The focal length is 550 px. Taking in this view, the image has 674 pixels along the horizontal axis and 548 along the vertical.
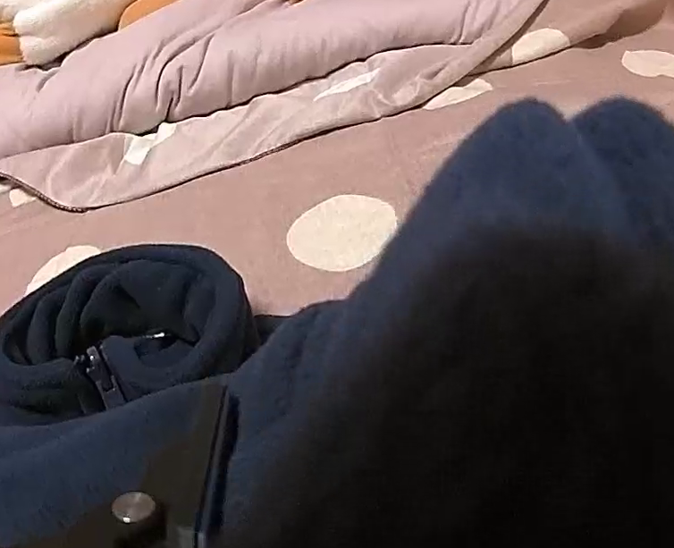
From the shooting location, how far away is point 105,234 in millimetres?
385

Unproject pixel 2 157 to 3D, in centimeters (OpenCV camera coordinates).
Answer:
(-33.7, -11.8, 47.2)

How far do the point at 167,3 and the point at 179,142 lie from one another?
261 mm

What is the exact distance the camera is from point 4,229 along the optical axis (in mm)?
430

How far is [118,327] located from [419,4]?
16.62 inches

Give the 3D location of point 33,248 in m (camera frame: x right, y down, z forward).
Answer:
(-0.244, -0.021, 0.395)

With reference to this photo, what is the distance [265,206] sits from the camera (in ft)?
1.21

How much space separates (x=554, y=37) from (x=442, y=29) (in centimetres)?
10.8

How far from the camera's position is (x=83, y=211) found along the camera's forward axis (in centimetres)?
41.8

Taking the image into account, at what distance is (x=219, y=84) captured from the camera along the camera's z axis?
48.4 cm

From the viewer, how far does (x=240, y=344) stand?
219mm

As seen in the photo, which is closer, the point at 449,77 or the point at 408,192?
the point at 408,192

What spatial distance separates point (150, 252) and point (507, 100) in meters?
0.30

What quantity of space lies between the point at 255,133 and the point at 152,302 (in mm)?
228

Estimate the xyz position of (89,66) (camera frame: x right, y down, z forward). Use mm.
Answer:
(-241, -207, 476)

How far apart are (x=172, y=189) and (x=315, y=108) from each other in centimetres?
13.4

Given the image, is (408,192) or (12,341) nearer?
(12,341)

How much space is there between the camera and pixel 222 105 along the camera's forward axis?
49.6 cm

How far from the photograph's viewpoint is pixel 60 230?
405 millimetres

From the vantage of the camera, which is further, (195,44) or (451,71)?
(195,44)

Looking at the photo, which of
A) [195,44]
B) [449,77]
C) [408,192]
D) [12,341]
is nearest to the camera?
[12,341]

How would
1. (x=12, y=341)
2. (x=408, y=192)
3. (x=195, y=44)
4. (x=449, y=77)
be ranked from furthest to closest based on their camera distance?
(x=195, y=44) → (x=449, y=77) → (x=408, y=192) → (x=12, y=341)

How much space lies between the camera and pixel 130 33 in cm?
49.4
